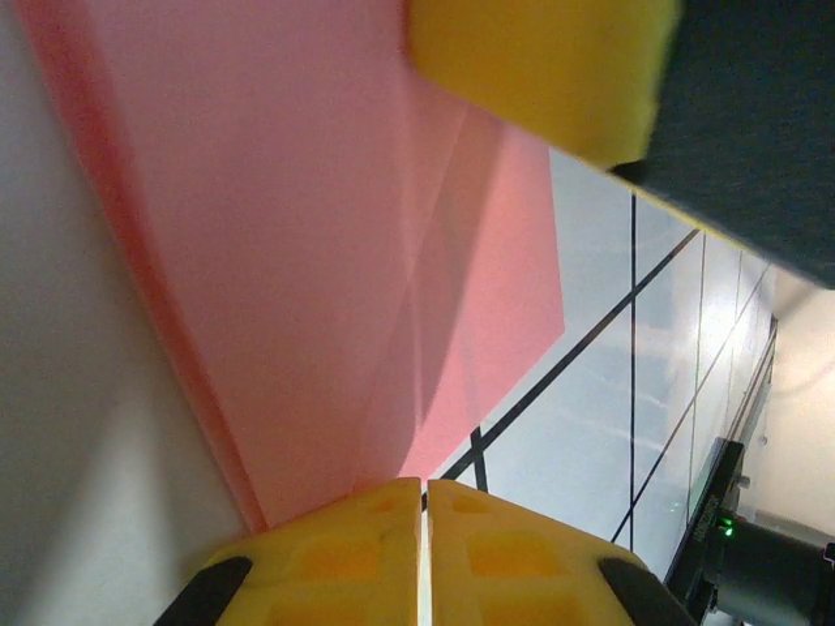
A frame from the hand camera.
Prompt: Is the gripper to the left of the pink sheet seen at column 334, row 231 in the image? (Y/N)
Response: N

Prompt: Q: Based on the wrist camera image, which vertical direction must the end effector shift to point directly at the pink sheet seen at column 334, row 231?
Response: up

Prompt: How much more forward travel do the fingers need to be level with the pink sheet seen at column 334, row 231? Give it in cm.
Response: ~0.7 cm

